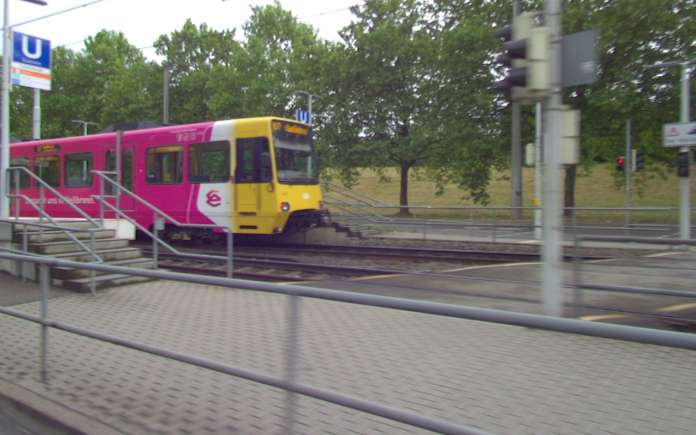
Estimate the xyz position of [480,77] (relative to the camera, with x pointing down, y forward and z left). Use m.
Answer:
(-7.58, 31.11, -7.30)

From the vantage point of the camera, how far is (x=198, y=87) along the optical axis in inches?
1595

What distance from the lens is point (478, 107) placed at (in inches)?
1131

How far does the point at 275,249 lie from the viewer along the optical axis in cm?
1425

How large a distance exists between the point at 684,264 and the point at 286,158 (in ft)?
32.7

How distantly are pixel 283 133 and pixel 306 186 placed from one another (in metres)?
1.55

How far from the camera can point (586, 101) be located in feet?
84.1

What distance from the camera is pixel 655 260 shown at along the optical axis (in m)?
11.3

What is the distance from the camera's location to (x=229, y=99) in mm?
37747

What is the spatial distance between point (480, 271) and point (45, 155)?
15.2 metres

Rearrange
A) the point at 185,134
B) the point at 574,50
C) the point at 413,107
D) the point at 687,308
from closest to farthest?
the point at 574,50, the point at 687,308, the point at 185,134, the point at 413,107

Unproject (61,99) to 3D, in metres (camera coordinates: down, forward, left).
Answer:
(-10.02, 44.67, 25.01)

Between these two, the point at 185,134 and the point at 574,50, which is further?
the point at 185,134

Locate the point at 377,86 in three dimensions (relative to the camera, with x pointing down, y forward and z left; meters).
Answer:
(-7.24, 30.97, -1.59)

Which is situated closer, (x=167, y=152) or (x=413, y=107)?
(x=167, y=152)

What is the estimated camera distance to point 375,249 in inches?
579

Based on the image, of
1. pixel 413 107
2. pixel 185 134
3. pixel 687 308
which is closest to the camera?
pixel 687 308

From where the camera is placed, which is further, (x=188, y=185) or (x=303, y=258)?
(x=188, y=185)

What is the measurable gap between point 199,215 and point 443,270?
280 inches

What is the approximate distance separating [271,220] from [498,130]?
2161cm

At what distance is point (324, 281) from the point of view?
33.3 feet

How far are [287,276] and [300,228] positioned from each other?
16.7 feet

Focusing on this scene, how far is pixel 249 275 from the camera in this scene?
32.1ft
